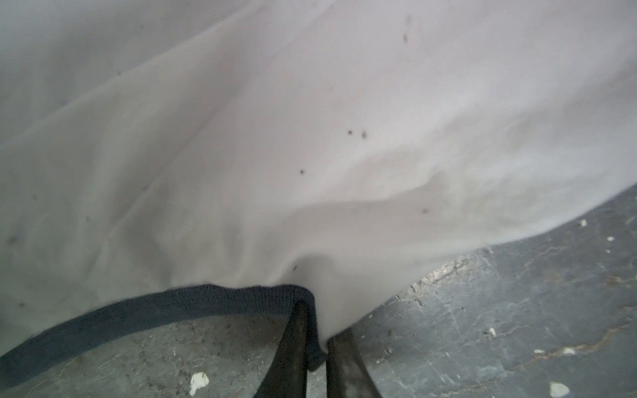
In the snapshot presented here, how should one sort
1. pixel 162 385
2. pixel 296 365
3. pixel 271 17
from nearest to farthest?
pixel 296 365 < pixel 271 17 < pixel 162 385

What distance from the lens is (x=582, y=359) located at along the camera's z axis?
95mm

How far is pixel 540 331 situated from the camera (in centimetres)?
9.6

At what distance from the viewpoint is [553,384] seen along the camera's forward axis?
0.10 m

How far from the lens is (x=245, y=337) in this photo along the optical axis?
10.4 cm

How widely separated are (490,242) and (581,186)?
1.49 inches

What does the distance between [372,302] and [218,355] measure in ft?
0.25

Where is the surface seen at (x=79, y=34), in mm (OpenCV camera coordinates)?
(-100, -62, 93)

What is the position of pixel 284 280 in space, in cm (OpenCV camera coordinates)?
(-1.4, 3.6, 9.7)

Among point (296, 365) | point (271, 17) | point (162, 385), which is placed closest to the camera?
point (296, 365)

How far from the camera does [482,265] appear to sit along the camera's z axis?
0.10m

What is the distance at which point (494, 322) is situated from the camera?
3.80 inches

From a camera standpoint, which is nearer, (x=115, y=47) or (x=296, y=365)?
(x=296, y=365)

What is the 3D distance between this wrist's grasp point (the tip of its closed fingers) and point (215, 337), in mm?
51

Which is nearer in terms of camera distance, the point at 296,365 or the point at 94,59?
the point at 296,365

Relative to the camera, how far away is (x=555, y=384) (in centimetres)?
9.7

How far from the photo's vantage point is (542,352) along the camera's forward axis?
9.6 cm

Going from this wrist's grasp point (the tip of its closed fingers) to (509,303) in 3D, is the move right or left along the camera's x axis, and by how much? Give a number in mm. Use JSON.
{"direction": "right", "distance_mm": 83}

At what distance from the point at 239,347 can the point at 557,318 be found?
14.0 centimetres

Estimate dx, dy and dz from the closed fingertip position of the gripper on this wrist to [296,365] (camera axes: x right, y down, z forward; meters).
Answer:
(-0.006, -0.003, -0.028)

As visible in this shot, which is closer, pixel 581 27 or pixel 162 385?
pixel 581 27

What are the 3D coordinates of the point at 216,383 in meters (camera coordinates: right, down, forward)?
(-0.049, 0.086, 0.107)

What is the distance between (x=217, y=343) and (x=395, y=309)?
0.09 meters

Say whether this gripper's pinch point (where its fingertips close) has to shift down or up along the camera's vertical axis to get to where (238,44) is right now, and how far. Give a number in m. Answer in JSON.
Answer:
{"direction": "up", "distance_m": 0.106}

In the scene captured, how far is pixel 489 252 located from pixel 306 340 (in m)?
0.08

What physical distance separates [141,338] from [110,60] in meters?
0.12

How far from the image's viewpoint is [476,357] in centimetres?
9.8
